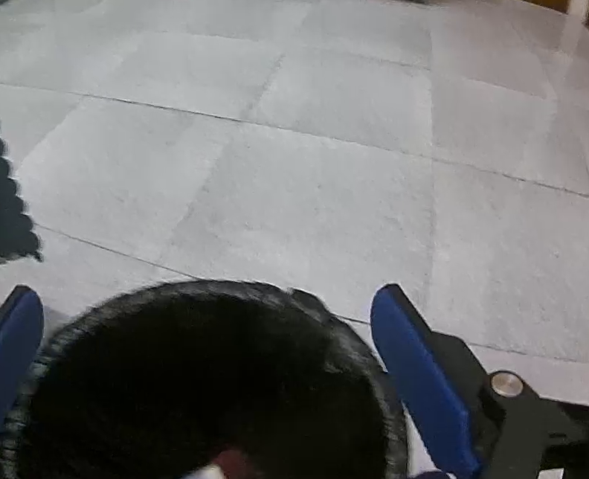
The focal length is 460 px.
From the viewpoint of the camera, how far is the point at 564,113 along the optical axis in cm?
126.5

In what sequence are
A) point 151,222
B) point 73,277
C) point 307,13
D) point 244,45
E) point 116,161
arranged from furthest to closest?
point 307,13, point 244,45, point 116,161, point 151,222, point 73,277

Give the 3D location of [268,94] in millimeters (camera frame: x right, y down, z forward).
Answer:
(-67, -398, 1215)

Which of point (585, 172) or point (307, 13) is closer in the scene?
point (585, 172)

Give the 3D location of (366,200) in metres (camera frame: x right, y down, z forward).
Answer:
(0.153, -0.079, 0.957)

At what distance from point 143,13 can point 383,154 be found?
1.217 meters

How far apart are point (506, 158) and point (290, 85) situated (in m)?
0.639

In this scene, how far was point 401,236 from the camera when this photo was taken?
0.896m

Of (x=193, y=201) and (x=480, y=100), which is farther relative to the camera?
(x=480, y=100)

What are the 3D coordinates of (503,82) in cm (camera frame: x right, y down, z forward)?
(72.9, -49.3, 136.7)

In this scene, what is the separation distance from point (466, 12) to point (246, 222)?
1.604 m

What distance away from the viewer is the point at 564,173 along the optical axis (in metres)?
1.061

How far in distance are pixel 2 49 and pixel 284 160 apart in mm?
1301

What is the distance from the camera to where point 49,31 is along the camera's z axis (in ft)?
4.936

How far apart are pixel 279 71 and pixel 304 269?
731 millimetres

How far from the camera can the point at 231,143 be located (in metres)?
1.060

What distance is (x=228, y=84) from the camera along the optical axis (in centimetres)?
124.2

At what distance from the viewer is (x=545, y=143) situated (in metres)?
1.147

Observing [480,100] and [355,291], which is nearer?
[355,291]

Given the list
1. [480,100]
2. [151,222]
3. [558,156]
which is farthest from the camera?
[480,100]

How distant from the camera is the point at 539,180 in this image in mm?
1037

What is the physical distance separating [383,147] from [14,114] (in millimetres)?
1040

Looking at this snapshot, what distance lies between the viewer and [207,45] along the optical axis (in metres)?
1.411
